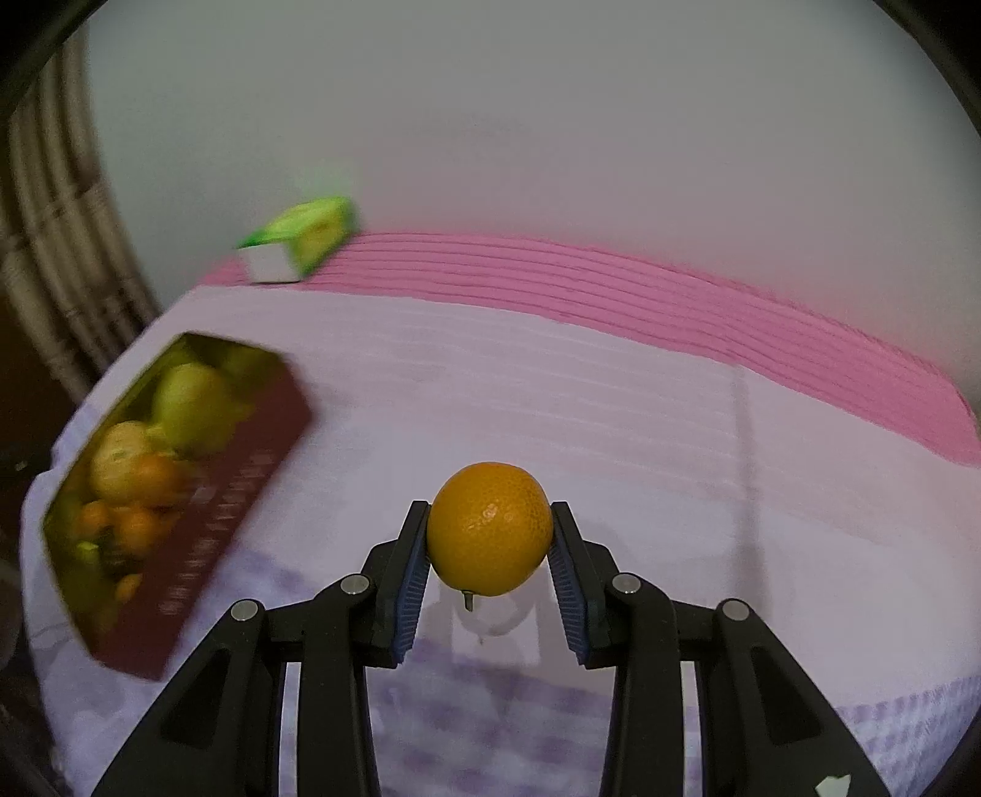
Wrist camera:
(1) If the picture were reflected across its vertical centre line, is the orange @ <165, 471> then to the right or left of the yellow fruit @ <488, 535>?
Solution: right
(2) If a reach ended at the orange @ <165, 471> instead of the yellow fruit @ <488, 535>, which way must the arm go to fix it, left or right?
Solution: right
